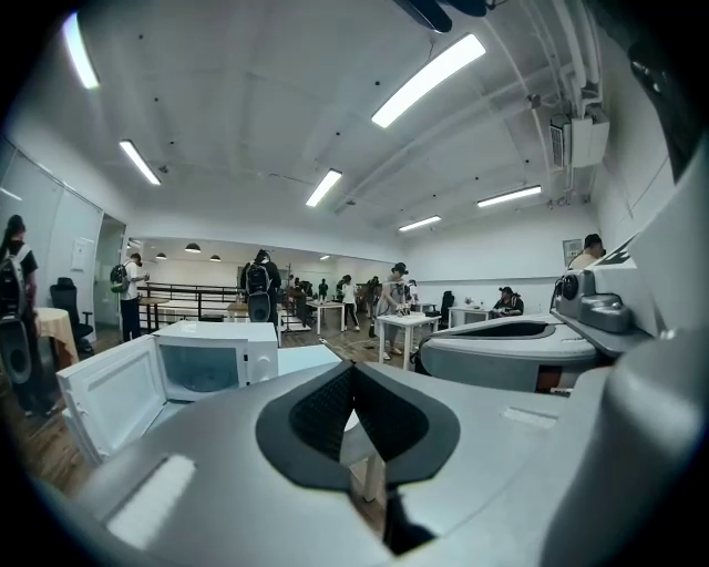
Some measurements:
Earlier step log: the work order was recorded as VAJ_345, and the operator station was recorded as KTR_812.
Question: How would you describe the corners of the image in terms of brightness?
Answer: Dark, with heavy vignetting.

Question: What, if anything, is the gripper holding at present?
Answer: It does not appear to be holding anything.

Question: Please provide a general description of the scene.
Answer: The photo shows a wide, fisheye view of a large indoor room with white walls, a wooden floor and long ceiling lights. Several people stand or sit around white tables in the background, and a white microwave with its door open is in the foreground on the left. Grey and black robotic equipment occupies the foreground and the right side.

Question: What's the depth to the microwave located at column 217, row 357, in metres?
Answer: About 0.44 m.

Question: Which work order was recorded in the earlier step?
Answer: VAJ_345

